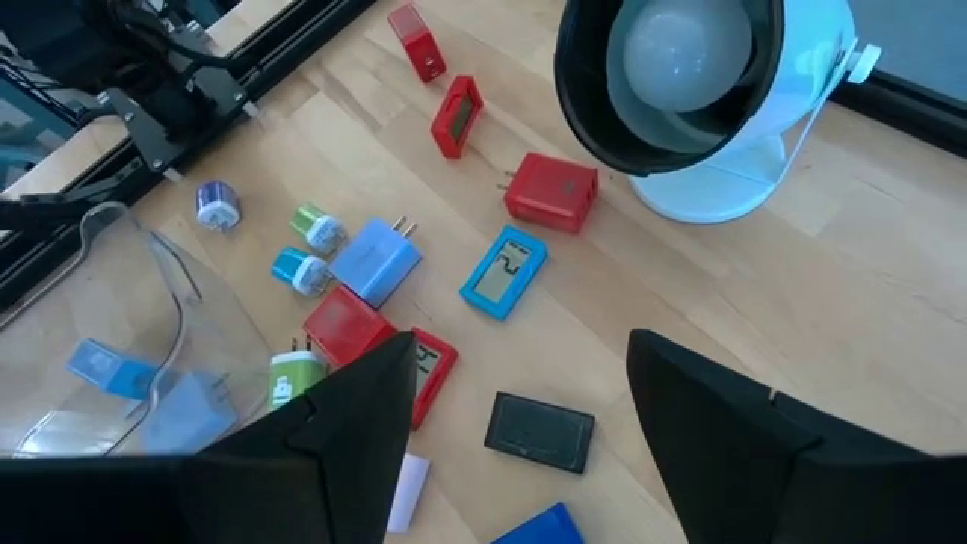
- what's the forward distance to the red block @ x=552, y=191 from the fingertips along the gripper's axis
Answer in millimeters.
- 254 millimetres.
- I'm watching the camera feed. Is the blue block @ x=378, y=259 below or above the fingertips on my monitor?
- Above.
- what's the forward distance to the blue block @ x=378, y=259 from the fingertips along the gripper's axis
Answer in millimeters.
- 253 millimetres.
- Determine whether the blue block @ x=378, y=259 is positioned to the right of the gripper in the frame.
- No.
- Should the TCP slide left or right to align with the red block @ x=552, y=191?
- Right.
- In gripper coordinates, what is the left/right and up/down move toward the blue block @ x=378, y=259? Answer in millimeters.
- 88 millimetres left, then 66 millimetres down.
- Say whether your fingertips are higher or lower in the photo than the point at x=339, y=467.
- Higher.
